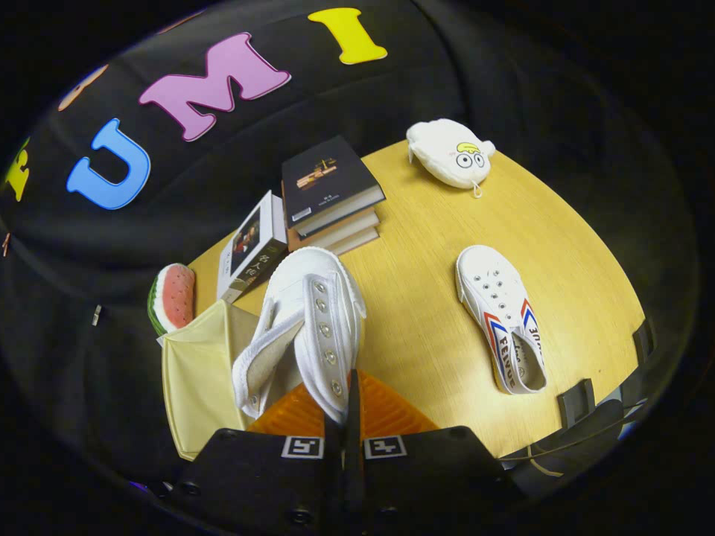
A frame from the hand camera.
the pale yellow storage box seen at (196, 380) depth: 32.3 cm
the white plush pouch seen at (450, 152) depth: 38.7 cm
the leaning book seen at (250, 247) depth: 45.9 cm
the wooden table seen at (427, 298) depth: 37.2 cm
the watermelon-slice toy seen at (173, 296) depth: 53.6 cm
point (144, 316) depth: 80.7 cm
